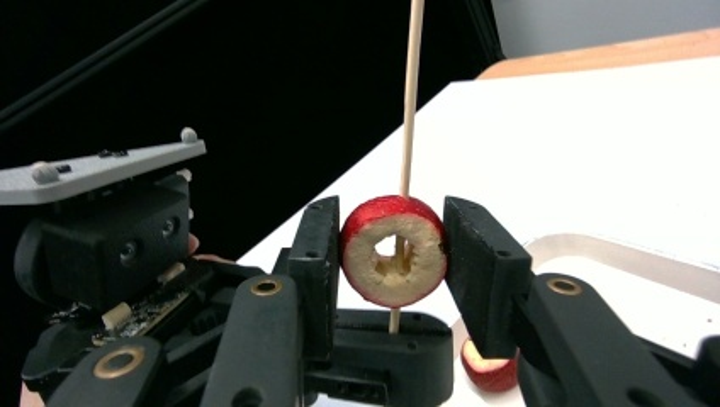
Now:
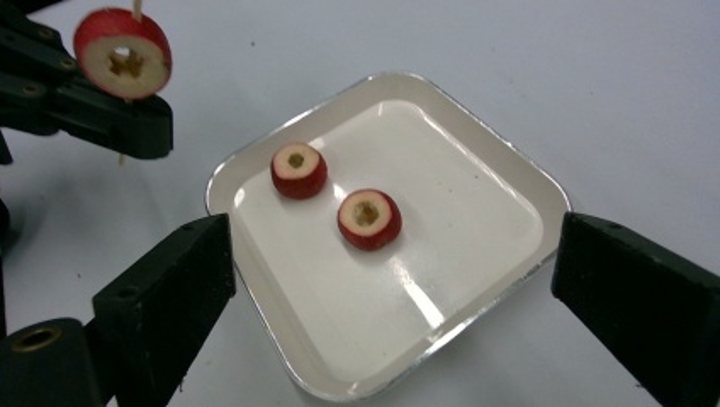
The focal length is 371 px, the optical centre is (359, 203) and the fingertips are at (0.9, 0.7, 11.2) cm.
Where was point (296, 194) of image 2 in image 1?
[497, 387]
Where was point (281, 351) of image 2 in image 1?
out of view
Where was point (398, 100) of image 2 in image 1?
[564, 257]
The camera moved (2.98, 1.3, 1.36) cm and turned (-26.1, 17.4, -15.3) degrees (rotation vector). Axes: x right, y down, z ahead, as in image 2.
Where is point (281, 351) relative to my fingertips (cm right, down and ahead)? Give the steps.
Same point in image 1: out of view, so can't triangulate
Depth by eye ≈ 15.5 cm
Right of the camera = (x - centre x) * depth / focal length = (281 - 359) * 15.5 / 371 = -3.3 cm
Down from the camera = (y - centre y) * depth / focal length = (351 - 203) * 15.5 / 371 = 6.2 cm
From the fingertips = (right, down, depth) - fingertips = (-3.3, 6.2, 15.5) - (0.9, 0.7, 11.2) = (-4.2, 5.5, 4.3) cm
Would the fingertips close on that exact spot? no
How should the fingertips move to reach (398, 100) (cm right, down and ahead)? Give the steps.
Same point in image 1: (564, 257)
Lens distortion: small
With the camera's turn undone = (564, 257) rotated by (26.1, -17.4, 15.3) degrees = (439, 122)
Disparity in x = 439 - 398 = 41 px
Pixels from centre = 439 - 359 = 80 px
Depth = (focal length * move right - pixels from centre * move ahead) / disparity = (371 * 2.98 - 80 * 1.36) / 41 = (1105.58 - 108.8) / 41 = 996.78 / 41 = 24.3 cm
Right of the camera = (x - centre x) * depth / focal length = (398 - 359) * 24.3 / 371 = 2.6 cm
Down from the camera = (y - centre y) * depth / focal length = (100 - 203) * 24.3 / 371 = -6.7 cm
From the fingertips = (right, down, depth) - fingertips = (2.6, -6.7, 24.3) - (0.9, 0.7, 11.2) = (1.7, -7.4, 13.1) cm
Would the fingertips close on that exact spot? no
